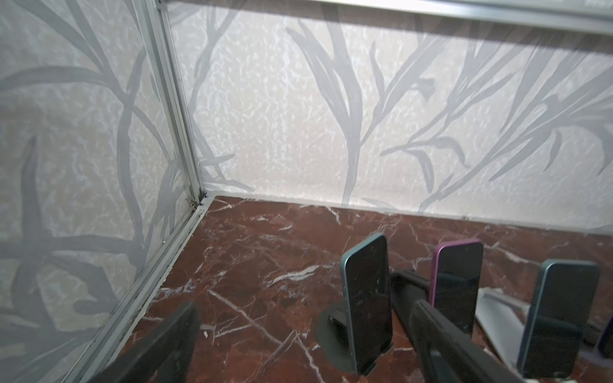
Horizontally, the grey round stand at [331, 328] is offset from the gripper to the right.
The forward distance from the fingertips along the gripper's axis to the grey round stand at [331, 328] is 0.137 m.
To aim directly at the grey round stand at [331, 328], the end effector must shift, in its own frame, down.
